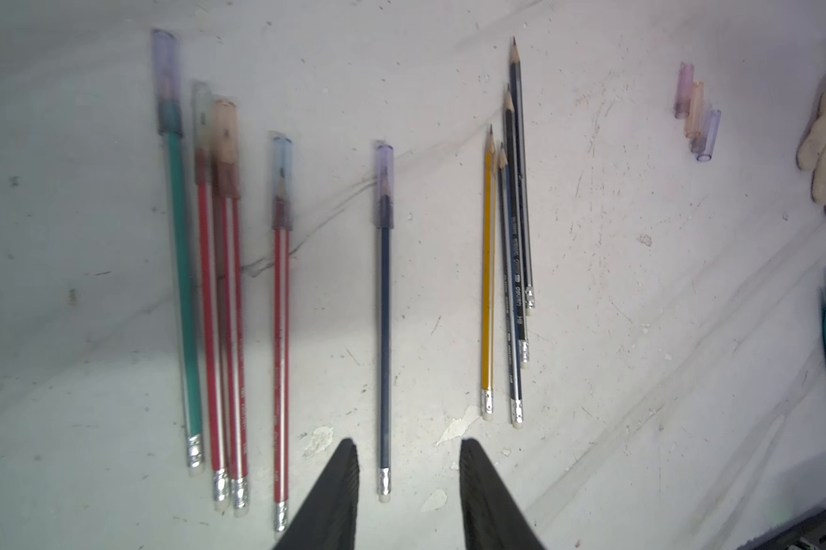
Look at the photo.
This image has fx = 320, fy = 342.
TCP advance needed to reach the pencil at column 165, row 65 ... 5.0 inches
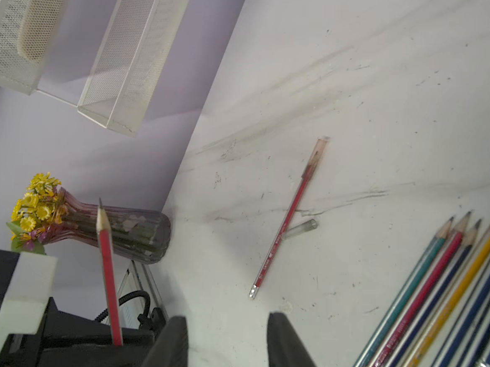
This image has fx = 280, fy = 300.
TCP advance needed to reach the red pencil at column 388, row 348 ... 2.9 inches
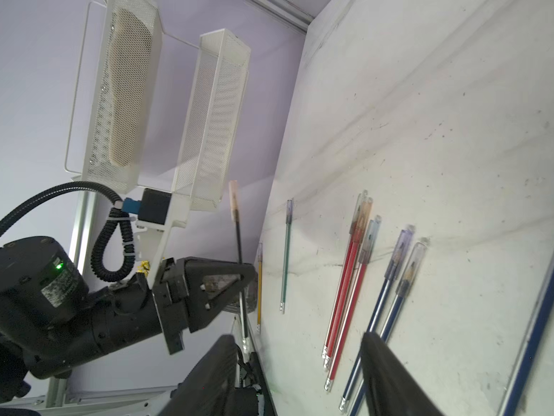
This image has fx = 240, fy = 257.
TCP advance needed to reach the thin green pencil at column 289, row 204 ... 15.4 inches
